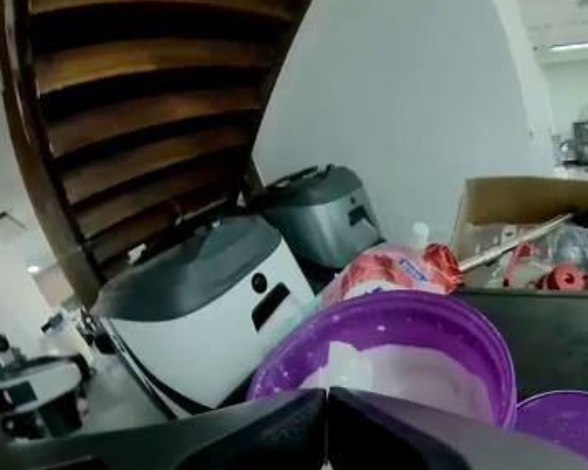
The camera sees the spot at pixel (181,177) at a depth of 1643 mm.
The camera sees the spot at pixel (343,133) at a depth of 1355 mm.
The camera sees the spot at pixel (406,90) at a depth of 1060 mm.
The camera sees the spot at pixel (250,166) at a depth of 1961 mm.
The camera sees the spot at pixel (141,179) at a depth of 1379 mm.
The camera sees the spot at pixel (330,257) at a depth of 1071 mm.
